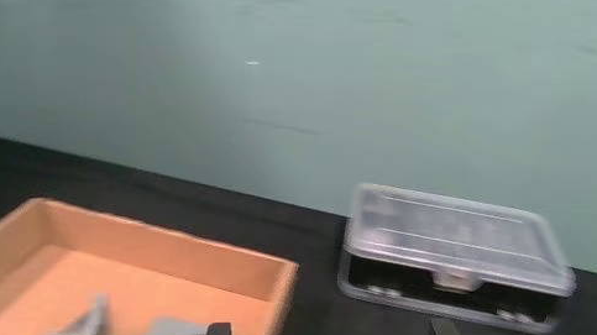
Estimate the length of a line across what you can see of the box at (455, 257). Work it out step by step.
Physical size: about 16.1 cm
Edge pixels: (346, 237), (574, 280)
Size in pixels = sqrt((574 - 346)^2 + (280 - 237)^2) = 232 px
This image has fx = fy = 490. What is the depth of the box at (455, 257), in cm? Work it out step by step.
Distance = focal length * physical size / size in pixels = 490 * 16.1 / 232 = 34.0 cm
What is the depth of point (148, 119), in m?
0.788
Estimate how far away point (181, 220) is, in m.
0.423
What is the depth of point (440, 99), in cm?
65.1
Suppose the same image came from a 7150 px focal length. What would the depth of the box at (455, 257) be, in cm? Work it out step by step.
Distance = focal length * physical size / size in pixels = 7150 * 16.1 / 232 = 496.2 cm
